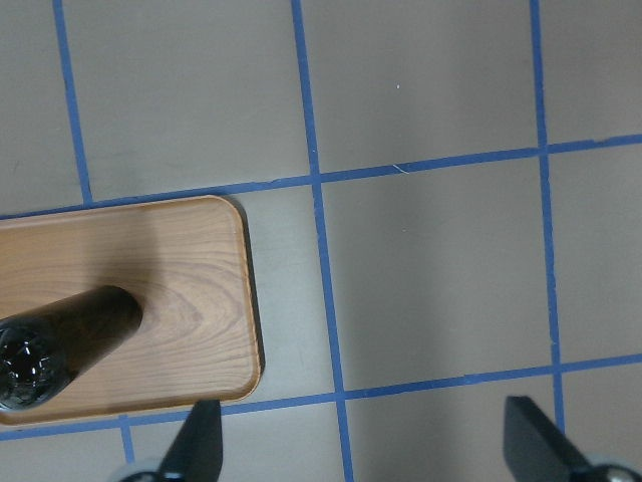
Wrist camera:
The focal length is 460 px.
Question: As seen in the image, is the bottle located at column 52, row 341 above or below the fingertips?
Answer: Above.

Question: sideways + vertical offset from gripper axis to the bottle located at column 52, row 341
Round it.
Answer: Left 21 centimetres / down 4 centimetres.

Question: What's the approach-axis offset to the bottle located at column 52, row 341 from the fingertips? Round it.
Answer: 18 centimetres.

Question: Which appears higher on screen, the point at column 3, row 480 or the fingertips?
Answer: The fingertips.

